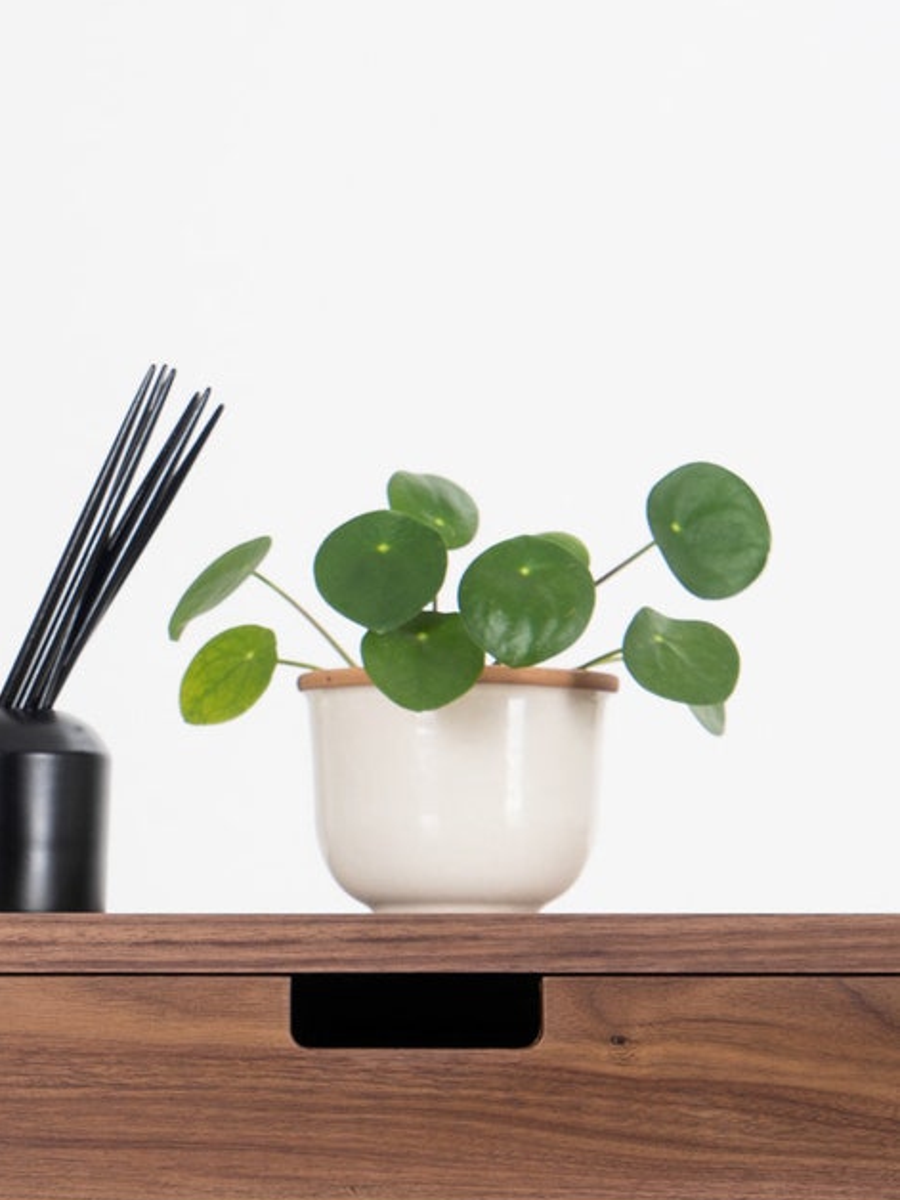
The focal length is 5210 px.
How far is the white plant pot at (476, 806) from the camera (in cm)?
199.6
